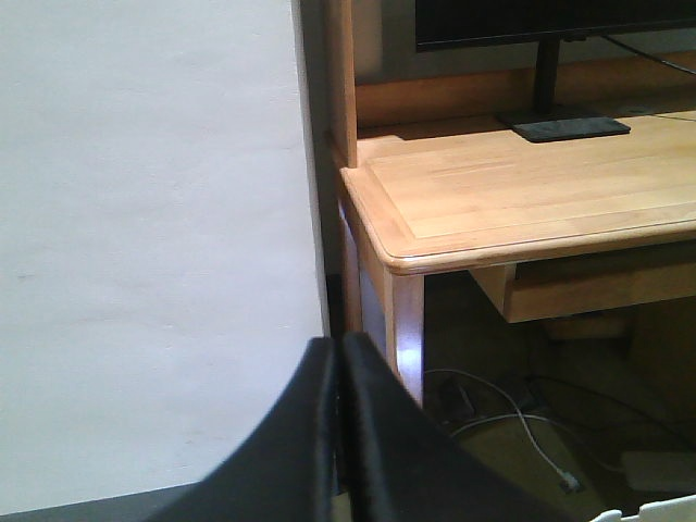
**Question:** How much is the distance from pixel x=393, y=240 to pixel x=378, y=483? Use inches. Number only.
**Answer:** 21.5

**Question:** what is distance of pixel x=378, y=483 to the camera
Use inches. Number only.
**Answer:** 2.6

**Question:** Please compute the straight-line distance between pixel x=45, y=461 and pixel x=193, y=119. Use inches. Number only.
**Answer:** 26.8

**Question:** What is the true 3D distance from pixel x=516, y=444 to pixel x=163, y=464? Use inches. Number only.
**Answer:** 30.2

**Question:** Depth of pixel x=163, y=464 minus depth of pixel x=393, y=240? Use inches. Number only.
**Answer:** 16.0

